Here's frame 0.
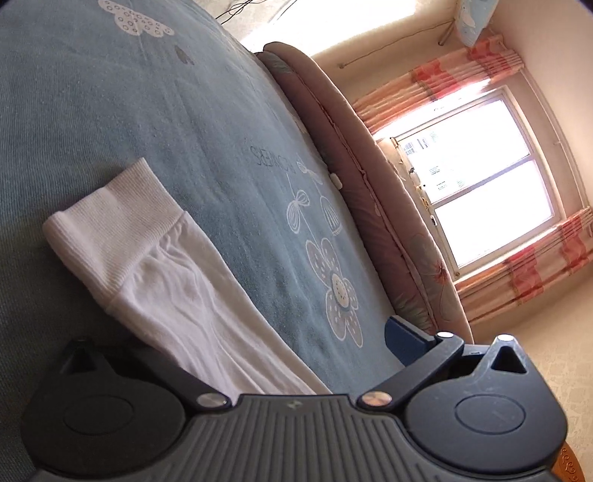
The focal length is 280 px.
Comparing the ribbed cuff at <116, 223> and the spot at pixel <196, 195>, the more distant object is the spot at pixel <196, 195>.
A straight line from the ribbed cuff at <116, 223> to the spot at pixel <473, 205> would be 108 in long.
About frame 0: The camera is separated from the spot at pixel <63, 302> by 3 in.
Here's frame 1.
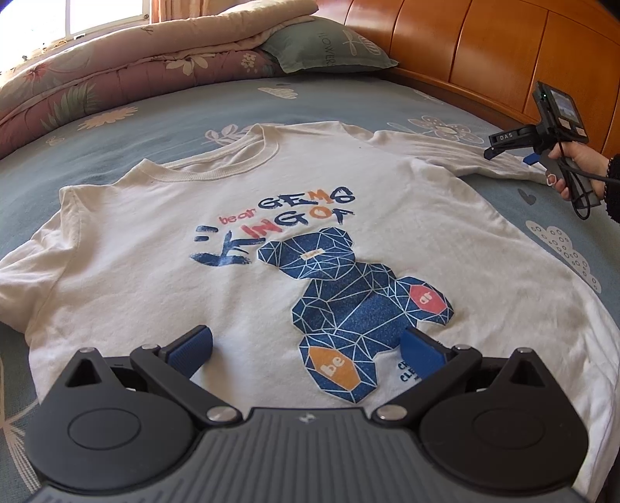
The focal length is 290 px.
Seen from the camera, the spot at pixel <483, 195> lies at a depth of 12 in.
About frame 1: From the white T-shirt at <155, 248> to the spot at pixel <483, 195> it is 14 in.
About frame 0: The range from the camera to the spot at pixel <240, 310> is 7 in.
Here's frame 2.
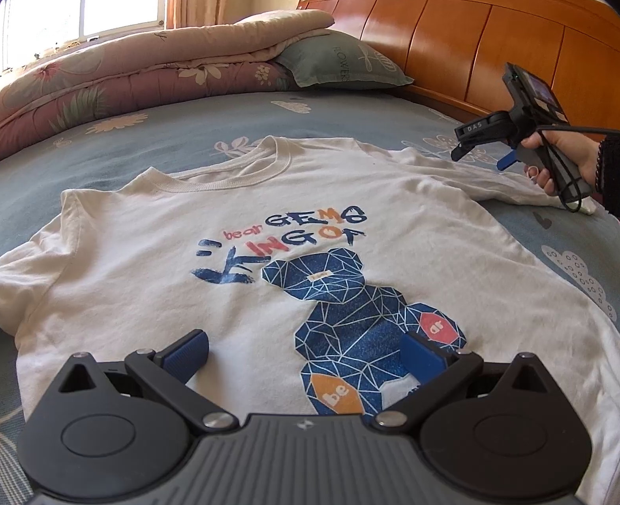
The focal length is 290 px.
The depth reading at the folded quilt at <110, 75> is 21 in.
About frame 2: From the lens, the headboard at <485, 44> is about 24 in away.
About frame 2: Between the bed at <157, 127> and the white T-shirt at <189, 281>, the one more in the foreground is the white T-shirt.
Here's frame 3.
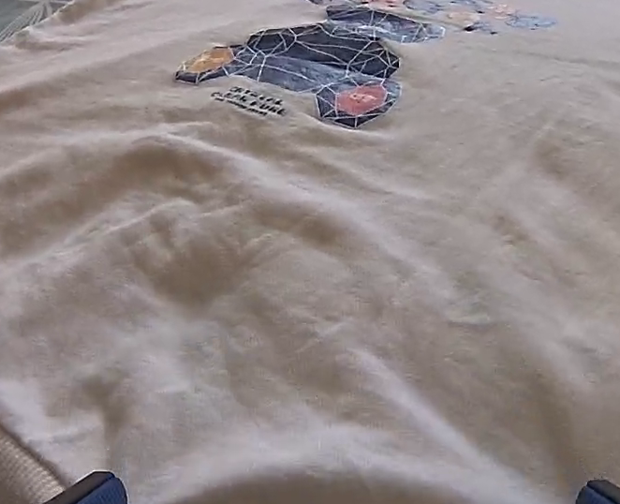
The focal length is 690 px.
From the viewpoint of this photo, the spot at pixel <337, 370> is 7 in away.
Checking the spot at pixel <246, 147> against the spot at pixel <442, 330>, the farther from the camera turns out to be the spot at pixel <246, 147>.
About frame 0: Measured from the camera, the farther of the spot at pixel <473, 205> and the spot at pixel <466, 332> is the spot at pixel <473, 205>.
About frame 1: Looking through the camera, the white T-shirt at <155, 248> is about 8 in away.
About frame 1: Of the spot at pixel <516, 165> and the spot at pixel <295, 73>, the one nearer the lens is the spot at pixel <516, 165>.
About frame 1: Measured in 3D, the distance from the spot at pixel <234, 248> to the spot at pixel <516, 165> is 19 in.
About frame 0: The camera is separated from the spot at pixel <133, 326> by 4 in.
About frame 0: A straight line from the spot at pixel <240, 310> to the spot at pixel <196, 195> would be 4 in long.
